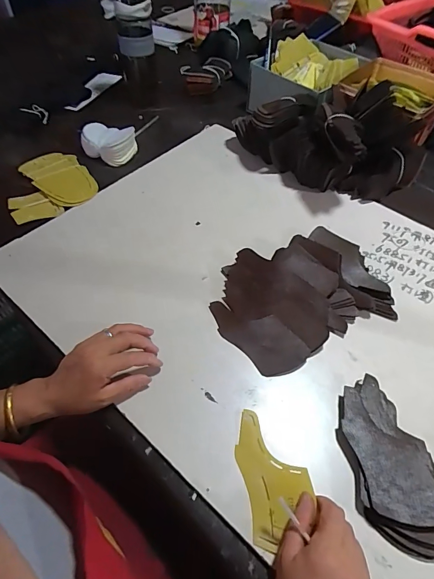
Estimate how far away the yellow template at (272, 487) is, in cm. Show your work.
Edge pixels: (244, 409), (274, 553)
Actual size ~ 16.2 cm
Size in the image = sqrt((274 - 244)**2 + (553 - 409)**2) = 147 px
Focal length ~ 360 px
Distance from the camera = focal length * actual size / size in the image = 360 * 16.2 / 147 = 39.7 cm
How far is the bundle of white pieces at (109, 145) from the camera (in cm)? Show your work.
Edge pixels: (81, 144), (137, 144)
Actual size ~ 12.0 cm
Size in the image = 137 - 81 = 56 px
Distance from the camera = focal length * actual size / size in the image = 360 * 12.0 / 56 = 77.1 cm
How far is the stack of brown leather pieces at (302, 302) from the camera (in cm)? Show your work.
Edge pixels: (218, 331), (364, 258)
Actual size ~ 24.0 cm
Size in the image = sqrt((364 - 218)**2 + (331 - 258)**2) = 163 px
Distance from the camera = focal length * actual size / size in the image = 360 * 24.0 / 163 = 53.0 cm
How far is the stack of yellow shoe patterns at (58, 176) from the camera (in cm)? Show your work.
Edge pixels: (38, 156), (85, 202)
Actual size ~ 12.8 cm
Size in the image = sqrt((85 - 38)**2 + (202 - 156)**2) = 66 px
Distance from the camera = focal length * actual size / size in the image = 360 * 12.8 / 66 = 69.8 cm
